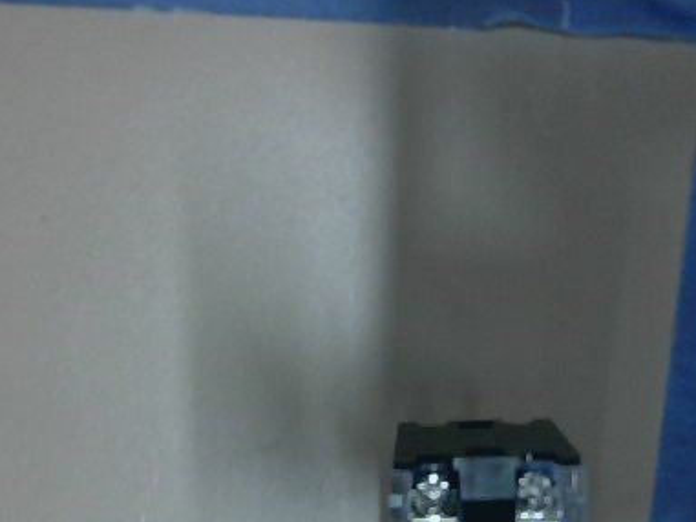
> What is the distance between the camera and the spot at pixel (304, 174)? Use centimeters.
16.8 cm
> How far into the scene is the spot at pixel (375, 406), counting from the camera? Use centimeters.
17.1 cm
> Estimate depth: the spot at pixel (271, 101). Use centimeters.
16.7 cm
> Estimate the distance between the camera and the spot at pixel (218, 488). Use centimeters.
17.8 cm
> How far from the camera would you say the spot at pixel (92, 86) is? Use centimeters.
17.2 cm
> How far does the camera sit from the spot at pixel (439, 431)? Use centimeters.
15.3 cm
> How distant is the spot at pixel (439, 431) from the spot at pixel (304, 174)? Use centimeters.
5.6 cm
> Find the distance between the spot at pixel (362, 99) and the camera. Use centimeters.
16.5 cm
